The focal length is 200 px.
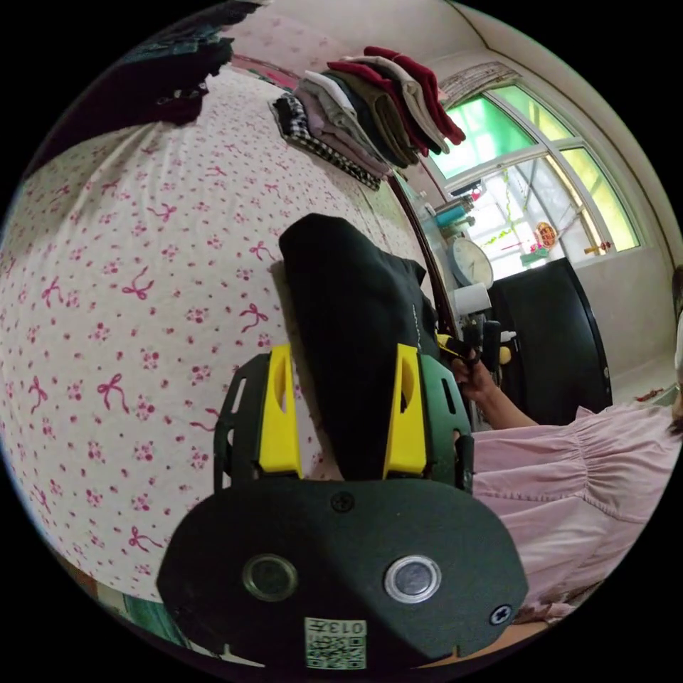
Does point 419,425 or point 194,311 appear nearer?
point 419,425

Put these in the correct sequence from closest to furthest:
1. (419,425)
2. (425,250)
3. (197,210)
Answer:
(419,425) < (197,210) < (425,250)

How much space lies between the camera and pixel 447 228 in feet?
4.473

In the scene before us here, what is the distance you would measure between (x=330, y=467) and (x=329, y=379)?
0.154m

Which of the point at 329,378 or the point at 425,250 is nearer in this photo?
the point at 329,378

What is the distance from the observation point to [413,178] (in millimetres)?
1416

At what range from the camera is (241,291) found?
0.246m

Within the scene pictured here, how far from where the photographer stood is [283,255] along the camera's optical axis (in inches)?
10.36

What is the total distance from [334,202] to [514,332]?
1.385m

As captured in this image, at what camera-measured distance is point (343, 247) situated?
0.237 meters

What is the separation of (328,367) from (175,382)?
182 millimetres

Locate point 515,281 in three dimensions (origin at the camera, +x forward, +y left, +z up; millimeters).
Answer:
(1095, -1243, 479)

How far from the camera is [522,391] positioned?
100.2 cm

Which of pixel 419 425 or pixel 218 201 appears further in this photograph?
pixel 218 201

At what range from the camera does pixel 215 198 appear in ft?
0.749

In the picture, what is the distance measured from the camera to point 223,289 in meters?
0.228

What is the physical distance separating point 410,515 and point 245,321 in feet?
0.862

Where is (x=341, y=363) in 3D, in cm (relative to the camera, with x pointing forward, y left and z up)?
(24.1, 0.4, -1.9)

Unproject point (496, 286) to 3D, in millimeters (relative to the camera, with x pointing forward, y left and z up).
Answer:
(1228, -1161, 464)

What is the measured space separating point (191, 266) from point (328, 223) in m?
0.186

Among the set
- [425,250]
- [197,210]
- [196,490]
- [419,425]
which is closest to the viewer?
[419,425]

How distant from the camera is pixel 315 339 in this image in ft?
0.844

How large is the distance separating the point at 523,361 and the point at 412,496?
60.67 inches
